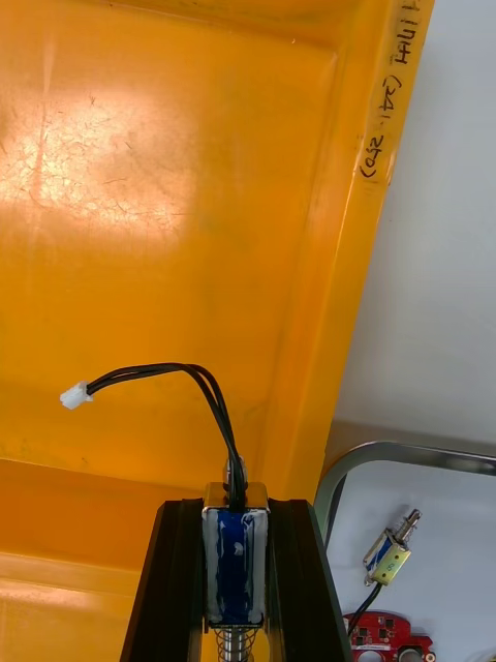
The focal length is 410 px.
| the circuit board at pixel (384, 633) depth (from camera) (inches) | 11 |
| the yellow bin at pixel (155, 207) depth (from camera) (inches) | 9 |
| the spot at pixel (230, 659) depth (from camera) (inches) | 4 |
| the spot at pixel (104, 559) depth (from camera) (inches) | 8 |
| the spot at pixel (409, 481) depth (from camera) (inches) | 10 |
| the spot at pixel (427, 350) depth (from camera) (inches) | 10 |
